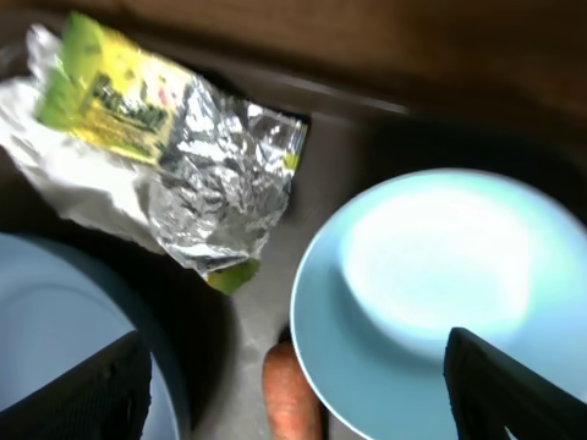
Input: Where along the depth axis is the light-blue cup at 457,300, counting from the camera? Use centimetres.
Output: approximately 18.9 centimetres
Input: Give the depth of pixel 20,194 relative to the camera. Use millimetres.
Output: approximately 234 millimetres
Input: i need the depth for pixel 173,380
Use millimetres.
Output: approximately 189 millimetres
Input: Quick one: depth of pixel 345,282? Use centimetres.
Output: approximately 19.3 centimetres
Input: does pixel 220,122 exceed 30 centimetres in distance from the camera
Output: no
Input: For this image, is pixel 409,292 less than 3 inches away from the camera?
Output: no
